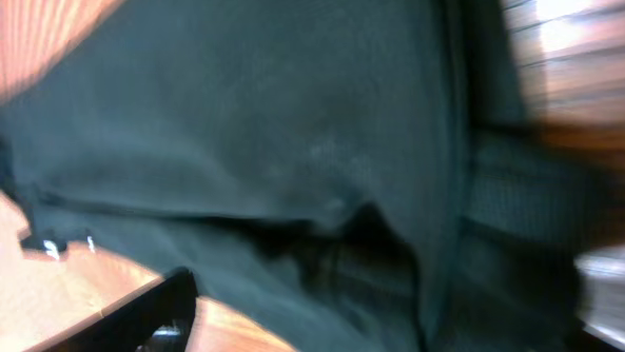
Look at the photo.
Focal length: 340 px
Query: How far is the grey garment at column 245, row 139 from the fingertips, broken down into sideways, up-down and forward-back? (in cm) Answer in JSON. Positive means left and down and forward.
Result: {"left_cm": 3.2, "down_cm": -2.8, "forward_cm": 4.1}
